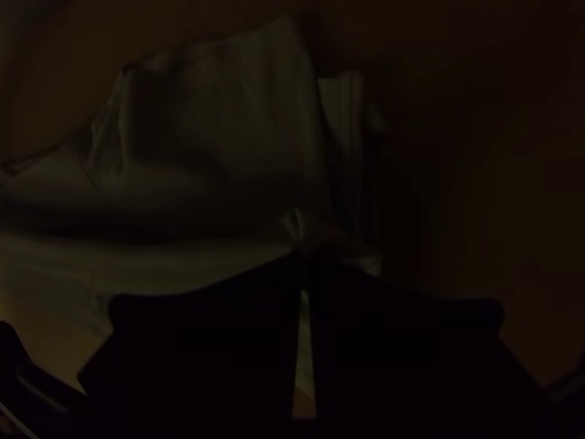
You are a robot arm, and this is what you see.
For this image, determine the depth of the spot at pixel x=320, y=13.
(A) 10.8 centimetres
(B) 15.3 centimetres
(B)
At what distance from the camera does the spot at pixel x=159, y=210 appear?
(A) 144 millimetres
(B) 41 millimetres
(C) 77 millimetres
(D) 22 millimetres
(A)
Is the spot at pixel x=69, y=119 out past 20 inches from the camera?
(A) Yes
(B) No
(B)
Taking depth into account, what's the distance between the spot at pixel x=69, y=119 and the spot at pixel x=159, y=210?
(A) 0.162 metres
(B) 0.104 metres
(A)
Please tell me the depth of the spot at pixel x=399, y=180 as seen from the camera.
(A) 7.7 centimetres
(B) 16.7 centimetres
(B)
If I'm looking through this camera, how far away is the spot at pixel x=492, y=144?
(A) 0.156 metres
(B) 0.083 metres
(A)
